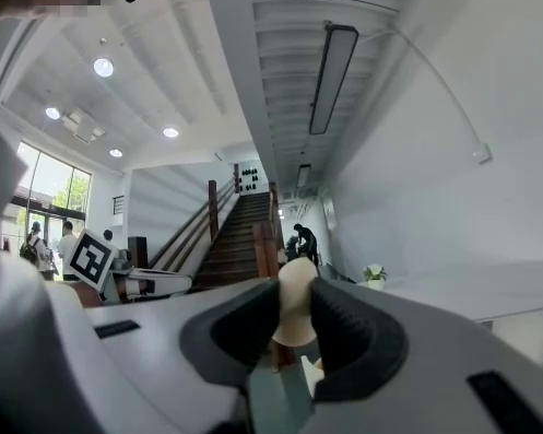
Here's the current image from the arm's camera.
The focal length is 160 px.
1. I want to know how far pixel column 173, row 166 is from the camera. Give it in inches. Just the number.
94.7
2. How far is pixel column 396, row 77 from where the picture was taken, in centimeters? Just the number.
82.7
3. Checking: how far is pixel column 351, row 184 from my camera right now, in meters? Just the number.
2.303
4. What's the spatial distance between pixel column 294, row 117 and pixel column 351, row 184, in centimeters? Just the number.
131.4
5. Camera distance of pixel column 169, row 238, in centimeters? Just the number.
219.5
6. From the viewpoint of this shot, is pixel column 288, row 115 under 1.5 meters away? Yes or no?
No
